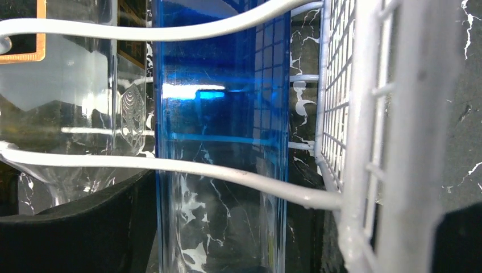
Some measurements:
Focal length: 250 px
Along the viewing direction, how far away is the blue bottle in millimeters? 146 mm.
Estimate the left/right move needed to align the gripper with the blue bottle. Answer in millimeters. Left 3 mm.
